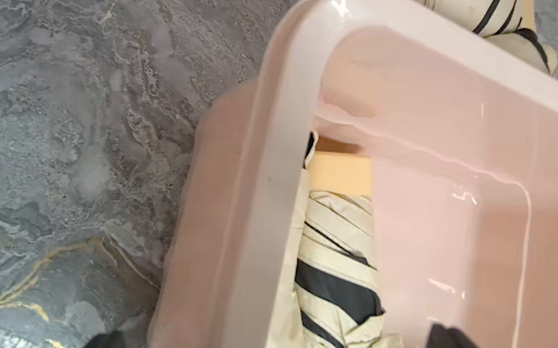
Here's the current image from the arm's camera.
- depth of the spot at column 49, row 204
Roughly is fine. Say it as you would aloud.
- twenty-one centimetres
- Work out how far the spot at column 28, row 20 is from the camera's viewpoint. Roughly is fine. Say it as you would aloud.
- nineteen centimetres
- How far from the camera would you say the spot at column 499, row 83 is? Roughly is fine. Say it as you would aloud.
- fourteen centimetres
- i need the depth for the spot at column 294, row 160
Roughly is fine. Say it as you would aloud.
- eleven centimetres
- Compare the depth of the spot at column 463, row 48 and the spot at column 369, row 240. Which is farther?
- the spot at column 369, row 240
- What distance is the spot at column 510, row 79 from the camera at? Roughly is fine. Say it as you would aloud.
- fourteen centimetres
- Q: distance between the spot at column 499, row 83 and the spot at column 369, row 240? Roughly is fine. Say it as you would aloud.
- fourteen centimetres
